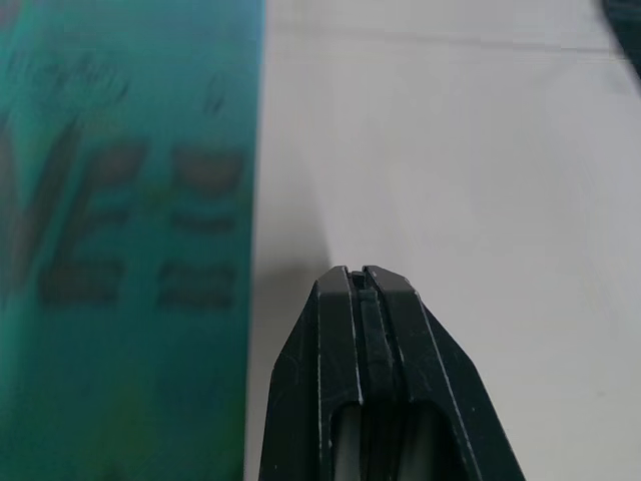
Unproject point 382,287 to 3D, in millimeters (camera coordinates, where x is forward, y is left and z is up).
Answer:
(76, -13, -9)

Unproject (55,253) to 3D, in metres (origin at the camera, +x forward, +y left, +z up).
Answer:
(0.084, 0.055, -0.003)

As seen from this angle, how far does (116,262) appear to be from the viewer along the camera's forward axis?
0.277ft

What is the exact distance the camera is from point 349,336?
0.065m

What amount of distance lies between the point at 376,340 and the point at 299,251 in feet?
0.156

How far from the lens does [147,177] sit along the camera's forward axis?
9.3 cm

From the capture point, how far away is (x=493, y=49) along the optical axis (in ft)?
0.593

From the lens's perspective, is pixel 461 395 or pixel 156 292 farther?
pixel 156 292

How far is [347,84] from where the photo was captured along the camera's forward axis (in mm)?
147

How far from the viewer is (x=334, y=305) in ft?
0.231

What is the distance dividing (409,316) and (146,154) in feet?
0.231

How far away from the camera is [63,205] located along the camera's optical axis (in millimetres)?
88

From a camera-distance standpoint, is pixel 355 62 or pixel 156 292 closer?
pixel 156 292

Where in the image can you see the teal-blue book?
(120, 242)

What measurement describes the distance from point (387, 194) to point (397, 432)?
3.37 inches

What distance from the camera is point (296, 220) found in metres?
0.113
